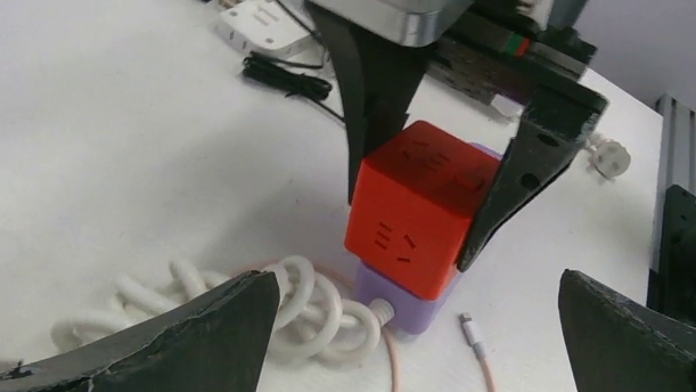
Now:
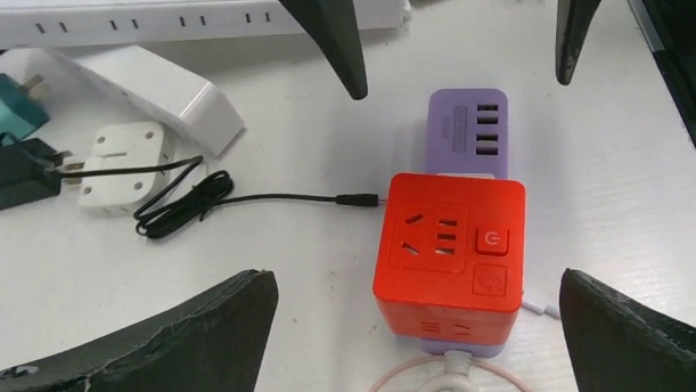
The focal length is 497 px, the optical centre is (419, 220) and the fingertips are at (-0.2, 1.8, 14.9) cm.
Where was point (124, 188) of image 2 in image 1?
[258, 34]
